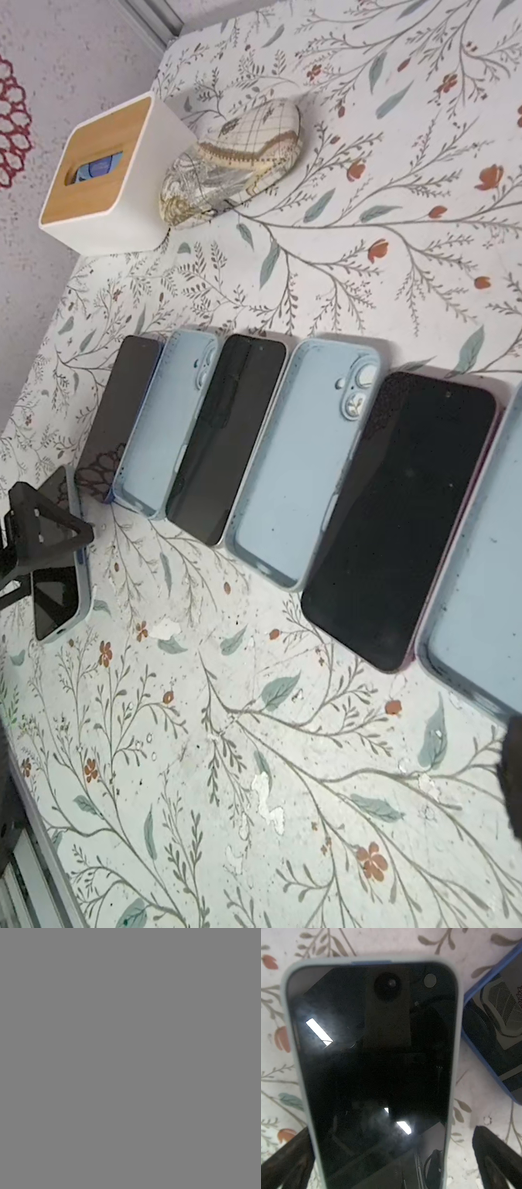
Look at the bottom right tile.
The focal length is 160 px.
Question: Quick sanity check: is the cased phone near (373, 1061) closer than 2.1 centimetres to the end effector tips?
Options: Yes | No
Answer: No

